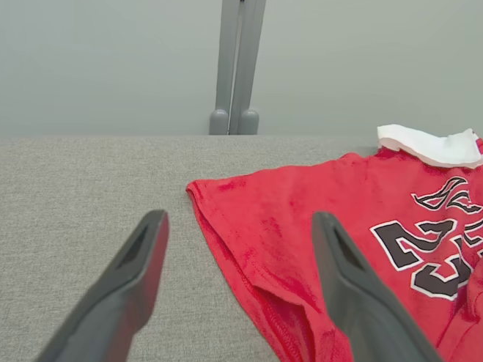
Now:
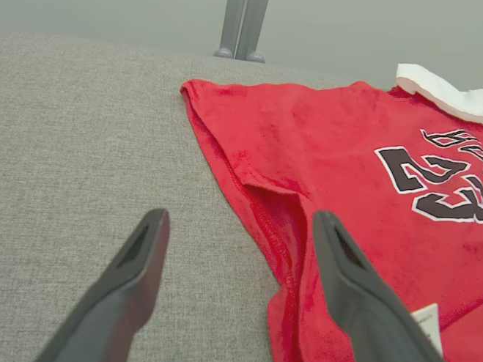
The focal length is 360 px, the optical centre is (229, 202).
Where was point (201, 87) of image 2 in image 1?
[205, 187]
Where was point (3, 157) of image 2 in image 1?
[36, 288]
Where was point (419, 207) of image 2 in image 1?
[416, 283]
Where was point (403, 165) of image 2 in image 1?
[398, 240]
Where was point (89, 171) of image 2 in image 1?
hidden
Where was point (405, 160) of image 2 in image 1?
[400, 234]
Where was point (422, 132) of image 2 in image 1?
[413, 196]
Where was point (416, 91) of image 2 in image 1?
[400, 148]
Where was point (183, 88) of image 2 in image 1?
[188, 188]
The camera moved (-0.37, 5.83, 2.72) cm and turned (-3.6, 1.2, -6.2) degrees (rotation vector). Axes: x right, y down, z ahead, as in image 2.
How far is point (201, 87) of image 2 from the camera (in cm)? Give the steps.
Match in image 1: (205, 187)
Lens distortion: small
Corrected for the turn = (205, 187) rotated by (3.6, -1.2, 6.2) degrees = (200, 161)
Parallax in y = 161 - 87 = 74 px
Pixels from centre = 161 - 202 = -41 px
Depth = (focal length × move down - pixels from centre × move ahead) / parallax = (360 × 5.83 - (-41) × 2.72) / 74 = (2098.8 - (-111.52)) / 74 = 2210.32 / 74 = 29.9 cm
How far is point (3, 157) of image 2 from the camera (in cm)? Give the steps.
Match in image 1: (36, 288)
Lens distortion: small
Corrected for the turn = (36, 288) rotated by (3.6, -1.2, 6.2) degrees = (21, 244)
Parallax in y = 244 - 157 = 87 px
Pixels from centre = 244 - 202 = 42 px
Depth = (focal length × move down - pixels from centre × move ahead) / parallax = (360 × 5.83 - 42 × 2.72) / 87 = (2098.8 - 114.24) / 87 = 1984.56 / 87 = 22.8 cm
